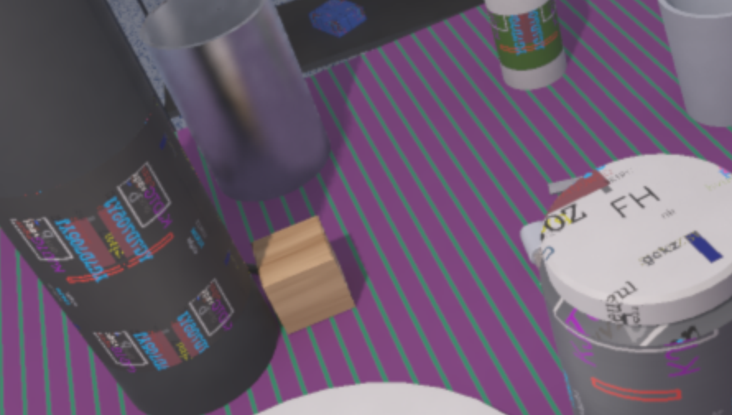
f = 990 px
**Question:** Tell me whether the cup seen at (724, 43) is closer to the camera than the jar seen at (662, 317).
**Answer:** No

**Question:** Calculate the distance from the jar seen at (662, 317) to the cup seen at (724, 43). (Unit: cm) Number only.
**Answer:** 24.2

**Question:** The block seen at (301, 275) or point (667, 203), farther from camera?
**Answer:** block seen at (301, 275)

